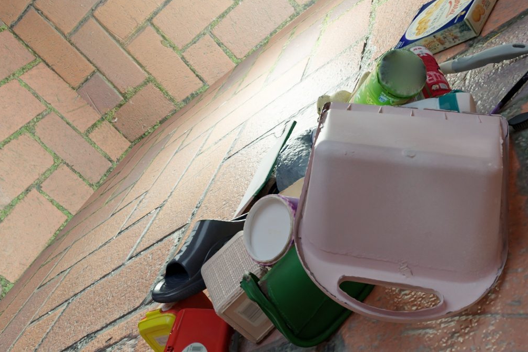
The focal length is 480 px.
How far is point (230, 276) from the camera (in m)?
0.591
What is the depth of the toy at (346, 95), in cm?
98.2
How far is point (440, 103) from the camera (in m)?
0.631
